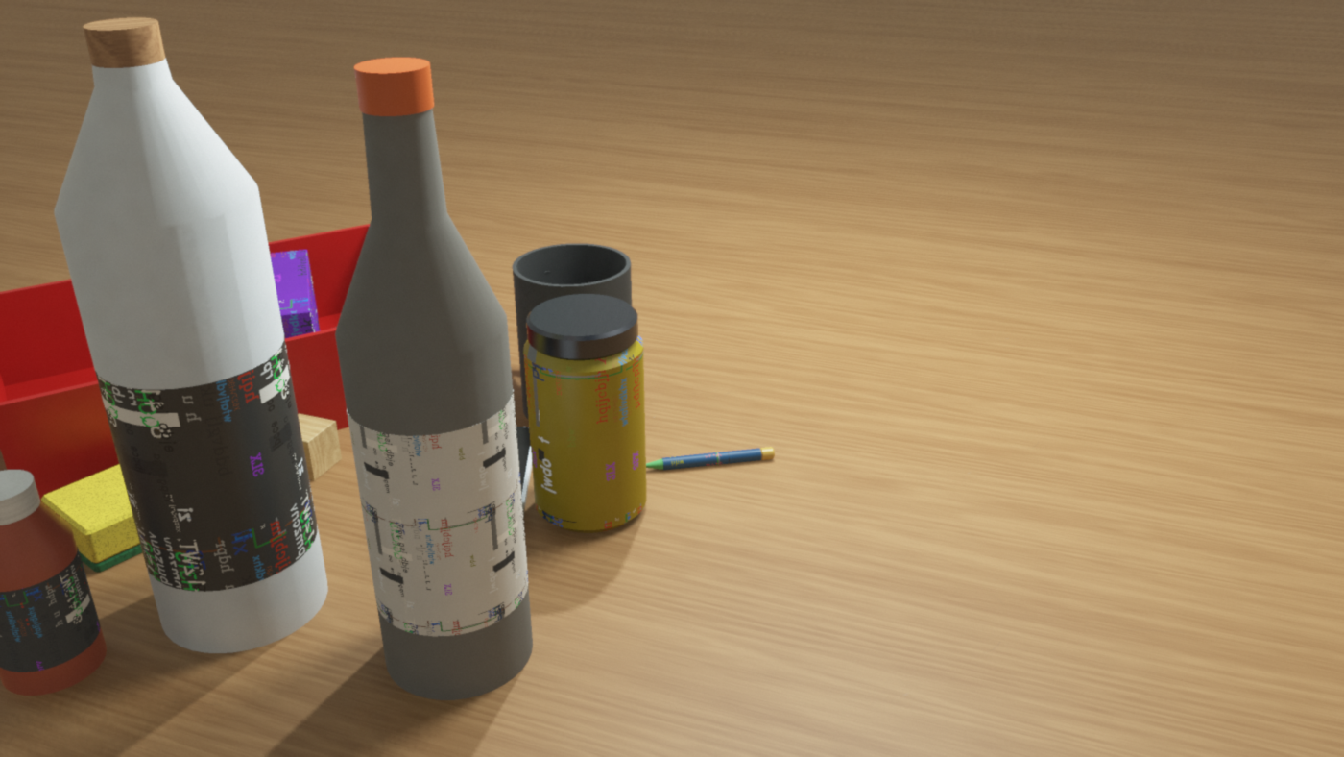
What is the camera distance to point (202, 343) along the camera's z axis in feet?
1.741

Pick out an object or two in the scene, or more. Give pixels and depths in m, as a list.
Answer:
- jar (586,411): 0.655 m
- pen (712,458): 0.763 m

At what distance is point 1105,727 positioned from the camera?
55.1 cm

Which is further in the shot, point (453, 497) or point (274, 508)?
point (274, 508)

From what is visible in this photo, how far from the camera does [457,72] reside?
185.1 cm

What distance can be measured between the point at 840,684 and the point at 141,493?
1.172 ft

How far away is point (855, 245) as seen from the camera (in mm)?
1136

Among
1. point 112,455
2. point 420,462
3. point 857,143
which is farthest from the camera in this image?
point 857,143

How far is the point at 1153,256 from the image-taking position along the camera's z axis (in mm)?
1103

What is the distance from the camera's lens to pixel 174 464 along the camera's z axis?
552mm

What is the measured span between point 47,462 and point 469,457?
0.361 metres

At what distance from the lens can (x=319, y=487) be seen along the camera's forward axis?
0.748 meters

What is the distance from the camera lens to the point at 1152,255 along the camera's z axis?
3.628ft

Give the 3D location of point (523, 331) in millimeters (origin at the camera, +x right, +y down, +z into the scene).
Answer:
(-101, -32, 792)

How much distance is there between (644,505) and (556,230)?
1.744 feet

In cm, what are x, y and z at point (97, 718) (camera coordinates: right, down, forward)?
(-27.9, 16.5, 56.3)

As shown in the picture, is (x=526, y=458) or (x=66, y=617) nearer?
(x=66, y=617)

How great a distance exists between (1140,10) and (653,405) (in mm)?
1905
